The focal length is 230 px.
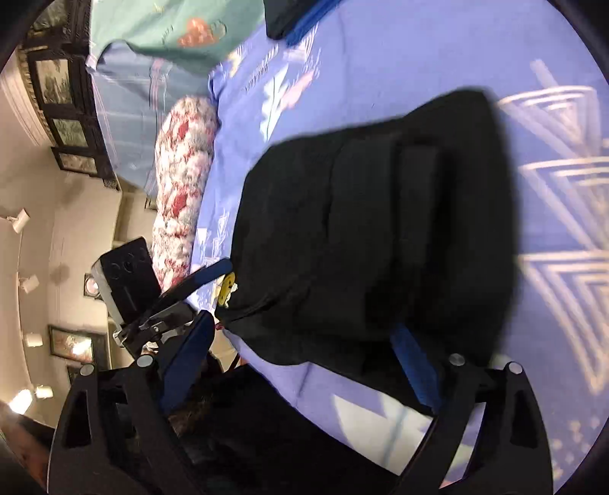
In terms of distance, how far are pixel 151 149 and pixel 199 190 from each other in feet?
2.719

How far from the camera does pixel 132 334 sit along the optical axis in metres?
0.161

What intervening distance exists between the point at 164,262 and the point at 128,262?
1.735ft

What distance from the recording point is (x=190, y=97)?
67.0 cm

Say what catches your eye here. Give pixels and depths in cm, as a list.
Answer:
- floral bolster (183, 183): 69.0 cm

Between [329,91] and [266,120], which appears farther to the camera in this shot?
[266,120]

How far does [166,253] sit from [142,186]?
1.262m

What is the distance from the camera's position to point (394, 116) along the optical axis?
16.3cm

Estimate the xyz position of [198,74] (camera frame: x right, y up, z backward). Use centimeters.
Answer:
(-36.9, 62.5, -60.9)

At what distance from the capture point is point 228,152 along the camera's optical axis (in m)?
0.568

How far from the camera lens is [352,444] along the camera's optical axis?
0.113 m

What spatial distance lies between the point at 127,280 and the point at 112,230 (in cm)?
251.0

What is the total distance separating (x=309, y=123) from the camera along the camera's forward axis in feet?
0.900

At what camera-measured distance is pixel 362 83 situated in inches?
7.77

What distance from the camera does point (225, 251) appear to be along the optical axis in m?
0.454

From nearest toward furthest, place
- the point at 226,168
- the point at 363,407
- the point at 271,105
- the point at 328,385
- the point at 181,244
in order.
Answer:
the point at 363,407 → the point at 328,385 → the point at 271,105 → the point at 226,168 → the point at 181,244

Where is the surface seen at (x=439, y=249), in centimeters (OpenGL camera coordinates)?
(6.4, -0.1, -9.7)

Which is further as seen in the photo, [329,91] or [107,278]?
[329,91]
